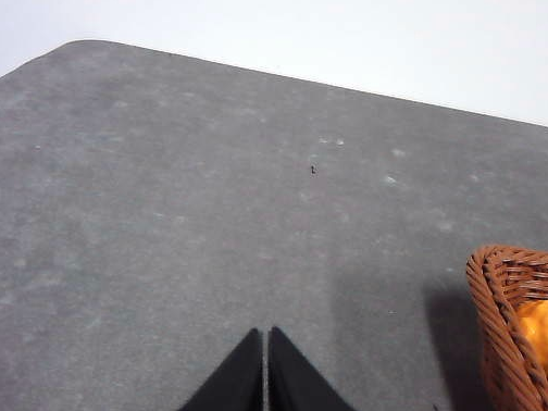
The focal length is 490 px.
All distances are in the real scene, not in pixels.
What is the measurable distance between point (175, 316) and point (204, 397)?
209 millimetres

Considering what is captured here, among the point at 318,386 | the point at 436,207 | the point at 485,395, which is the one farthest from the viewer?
the point at 436,207

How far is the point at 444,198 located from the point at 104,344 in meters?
0.350

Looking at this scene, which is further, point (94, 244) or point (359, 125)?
point (359, 125)

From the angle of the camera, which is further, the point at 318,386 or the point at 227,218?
the point at 227,218

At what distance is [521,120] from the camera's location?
0.755m

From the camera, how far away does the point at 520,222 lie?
0.472m

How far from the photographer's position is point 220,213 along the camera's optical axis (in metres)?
0.395

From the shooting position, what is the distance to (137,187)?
0.407 meters

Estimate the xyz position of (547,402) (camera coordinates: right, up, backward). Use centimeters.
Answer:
(10.8, -7.8, -19.4)

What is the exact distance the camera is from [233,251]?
14.05 inches

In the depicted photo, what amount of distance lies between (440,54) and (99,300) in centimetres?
60.6

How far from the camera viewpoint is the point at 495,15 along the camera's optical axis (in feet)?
2.242

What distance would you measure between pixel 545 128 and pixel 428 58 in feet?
0.677

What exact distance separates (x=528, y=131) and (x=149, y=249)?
0.603 metres

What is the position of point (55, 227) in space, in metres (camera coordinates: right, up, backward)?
(-0.151, -0.016, -0.343)

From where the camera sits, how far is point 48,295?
0.947 ft

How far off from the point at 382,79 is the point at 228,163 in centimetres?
36.5

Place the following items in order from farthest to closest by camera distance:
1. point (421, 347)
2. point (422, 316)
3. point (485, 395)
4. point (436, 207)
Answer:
point (436, 207) → point (422, 316) → point (421, 347) → point (485, 395)

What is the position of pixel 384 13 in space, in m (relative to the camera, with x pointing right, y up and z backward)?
(0.152, 0.264, -0.692)

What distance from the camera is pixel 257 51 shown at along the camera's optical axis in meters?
0.730

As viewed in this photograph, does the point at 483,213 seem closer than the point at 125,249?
No

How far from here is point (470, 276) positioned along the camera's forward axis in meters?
0.269
